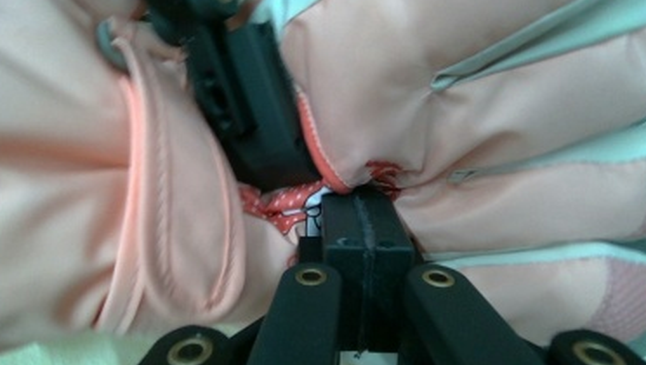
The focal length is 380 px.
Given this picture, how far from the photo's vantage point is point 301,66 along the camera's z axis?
8.1cm

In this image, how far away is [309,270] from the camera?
6.8cm

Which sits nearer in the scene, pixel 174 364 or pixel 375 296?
pixel 174 364

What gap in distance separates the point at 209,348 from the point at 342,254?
2.9cm

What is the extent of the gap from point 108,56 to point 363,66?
0.165ft

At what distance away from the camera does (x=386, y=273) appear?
0.236ft

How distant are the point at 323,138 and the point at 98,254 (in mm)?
51

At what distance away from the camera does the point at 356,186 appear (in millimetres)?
96

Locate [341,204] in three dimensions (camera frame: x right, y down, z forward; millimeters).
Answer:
(4, 5, 89)

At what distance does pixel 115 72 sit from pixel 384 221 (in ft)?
0.201

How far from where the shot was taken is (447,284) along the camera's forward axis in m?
0.065

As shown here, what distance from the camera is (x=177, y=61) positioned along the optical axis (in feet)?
0.245

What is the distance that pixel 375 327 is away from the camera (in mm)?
75

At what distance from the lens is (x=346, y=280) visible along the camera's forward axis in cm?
7.2

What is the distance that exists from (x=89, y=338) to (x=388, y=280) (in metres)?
0.103

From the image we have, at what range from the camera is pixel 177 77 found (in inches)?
2.95

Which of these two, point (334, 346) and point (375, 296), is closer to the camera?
point (334, 346)

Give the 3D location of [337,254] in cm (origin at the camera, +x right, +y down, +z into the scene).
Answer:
(0.3, 1.4, 7.1)

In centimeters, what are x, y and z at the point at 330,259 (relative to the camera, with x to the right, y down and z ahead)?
(0.1, 1.5, 7.2)
